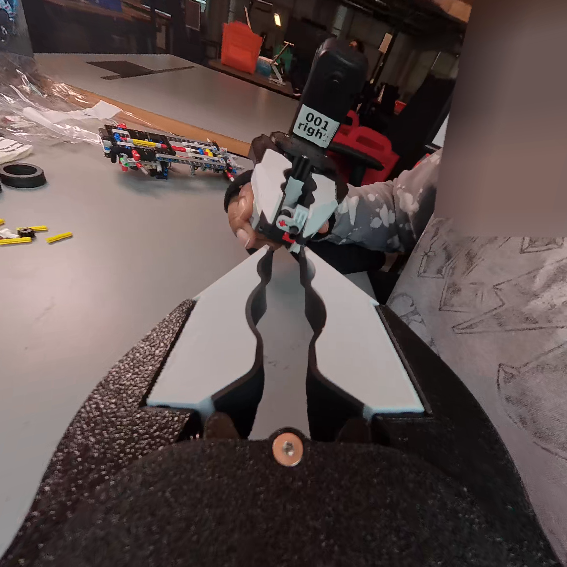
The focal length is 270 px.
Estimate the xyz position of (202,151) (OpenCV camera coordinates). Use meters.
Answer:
(-0.144, -0.235, 0.473)

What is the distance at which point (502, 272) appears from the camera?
0.20 m

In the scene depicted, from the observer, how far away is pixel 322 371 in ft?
0.23

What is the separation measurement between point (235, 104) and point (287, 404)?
1015mm

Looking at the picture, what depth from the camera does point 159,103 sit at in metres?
0.66

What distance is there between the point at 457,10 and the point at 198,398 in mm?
7218

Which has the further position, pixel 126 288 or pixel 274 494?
pixel 126 288

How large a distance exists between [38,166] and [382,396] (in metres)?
0.48

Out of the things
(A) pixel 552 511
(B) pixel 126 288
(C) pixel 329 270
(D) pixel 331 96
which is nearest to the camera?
(C) pixel 329 270

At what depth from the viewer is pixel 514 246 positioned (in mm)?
204

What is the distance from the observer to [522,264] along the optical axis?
0.636ft

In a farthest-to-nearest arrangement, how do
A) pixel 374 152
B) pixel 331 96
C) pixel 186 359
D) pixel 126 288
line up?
1. pixel 374 152
2. pixel 126 288
3. pixel 331 96
4. pixel 186 359

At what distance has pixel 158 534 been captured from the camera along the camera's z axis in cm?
4.2

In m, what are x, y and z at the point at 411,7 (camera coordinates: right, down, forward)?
(2.226, -4.802, 4.504)

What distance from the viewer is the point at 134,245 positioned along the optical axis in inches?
12.44

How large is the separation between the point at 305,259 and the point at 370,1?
6.79 meters

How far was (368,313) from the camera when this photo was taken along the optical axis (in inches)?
3.59

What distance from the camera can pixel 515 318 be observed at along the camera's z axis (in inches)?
7.32

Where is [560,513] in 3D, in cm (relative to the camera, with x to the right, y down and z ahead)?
(15.3, 12.6, 14.8)

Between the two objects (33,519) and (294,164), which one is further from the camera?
(294,164)

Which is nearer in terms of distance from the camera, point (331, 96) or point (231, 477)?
point (231, 477)

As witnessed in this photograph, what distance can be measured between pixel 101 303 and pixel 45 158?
0.32 meters

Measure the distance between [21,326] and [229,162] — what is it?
397mm
